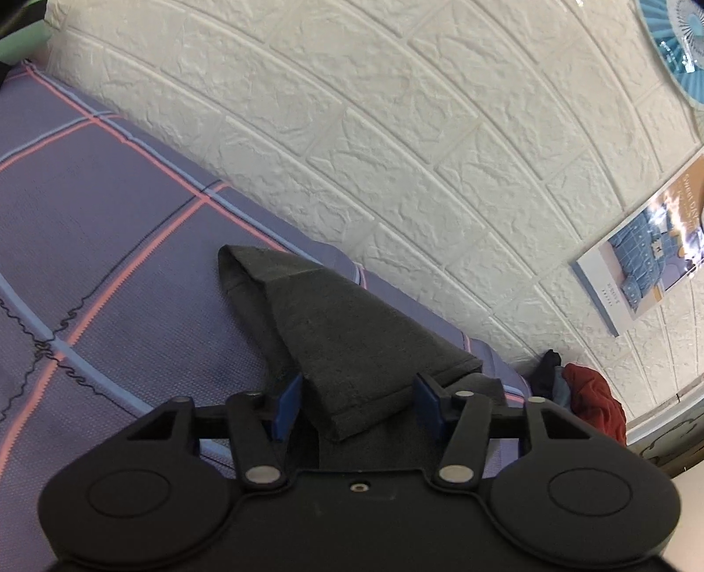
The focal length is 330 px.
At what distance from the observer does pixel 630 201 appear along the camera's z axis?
0.884 feet

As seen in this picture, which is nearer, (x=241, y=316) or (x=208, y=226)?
(x=241, y=316)

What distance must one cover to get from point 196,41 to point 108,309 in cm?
26.0

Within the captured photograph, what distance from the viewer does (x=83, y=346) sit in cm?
11.9

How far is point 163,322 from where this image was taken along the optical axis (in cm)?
15.8

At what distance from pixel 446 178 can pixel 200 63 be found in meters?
0.269

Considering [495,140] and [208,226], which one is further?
[495,140]

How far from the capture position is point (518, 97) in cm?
22.8

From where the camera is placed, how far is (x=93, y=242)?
0.147 meters

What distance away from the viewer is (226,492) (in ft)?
0.162

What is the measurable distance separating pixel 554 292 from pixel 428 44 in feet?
1.069

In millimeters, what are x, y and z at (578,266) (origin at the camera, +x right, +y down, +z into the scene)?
(272, -42, 340)

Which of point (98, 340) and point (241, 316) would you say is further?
point (241, 316)

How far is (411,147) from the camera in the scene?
0.909 feet

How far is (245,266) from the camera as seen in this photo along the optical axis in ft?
0.637

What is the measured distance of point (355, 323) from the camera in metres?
0.171

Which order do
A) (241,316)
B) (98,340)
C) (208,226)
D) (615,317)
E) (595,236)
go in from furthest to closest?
(615,317), (595,236), (208,226), (241,316), (98,340)

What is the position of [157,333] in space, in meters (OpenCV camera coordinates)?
(-0.110, 0.018, 0.153)

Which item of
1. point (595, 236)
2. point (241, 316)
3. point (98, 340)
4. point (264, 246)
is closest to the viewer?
point (98, 340)

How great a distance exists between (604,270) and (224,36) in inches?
19.73

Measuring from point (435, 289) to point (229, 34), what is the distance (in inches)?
14.11

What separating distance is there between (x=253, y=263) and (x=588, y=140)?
12.91 inches

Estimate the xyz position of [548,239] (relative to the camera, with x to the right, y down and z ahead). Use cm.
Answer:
(21.3, -6.9, 32.3)
